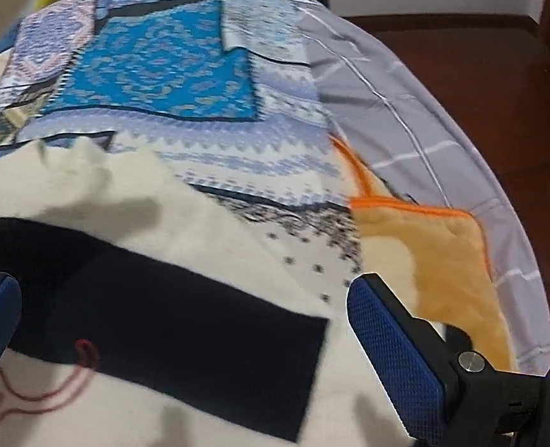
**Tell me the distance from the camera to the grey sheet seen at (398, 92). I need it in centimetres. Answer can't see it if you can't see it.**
45.5

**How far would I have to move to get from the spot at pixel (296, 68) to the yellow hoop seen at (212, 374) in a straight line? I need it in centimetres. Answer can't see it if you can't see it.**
can't see it

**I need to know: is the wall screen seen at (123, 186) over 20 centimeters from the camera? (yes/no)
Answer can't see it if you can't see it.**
can't see it

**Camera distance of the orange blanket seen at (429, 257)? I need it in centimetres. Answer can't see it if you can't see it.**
31.8

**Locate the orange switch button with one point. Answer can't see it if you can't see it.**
can't see it

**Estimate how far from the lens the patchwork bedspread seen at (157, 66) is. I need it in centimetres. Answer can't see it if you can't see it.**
45.8

